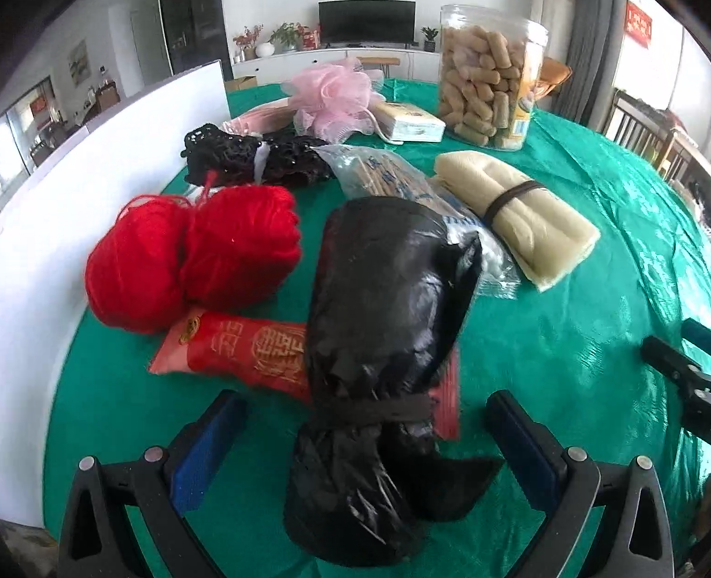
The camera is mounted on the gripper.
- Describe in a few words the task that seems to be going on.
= Picking up items from a table
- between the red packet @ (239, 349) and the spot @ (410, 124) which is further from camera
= spot @ (410, 124)
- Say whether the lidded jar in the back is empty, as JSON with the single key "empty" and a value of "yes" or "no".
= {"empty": "no"}
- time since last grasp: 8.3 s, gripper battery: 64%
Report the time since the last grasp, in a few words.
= 8.3 s
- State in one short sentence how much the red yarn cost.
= I can't tell the yarn's price from a photo.
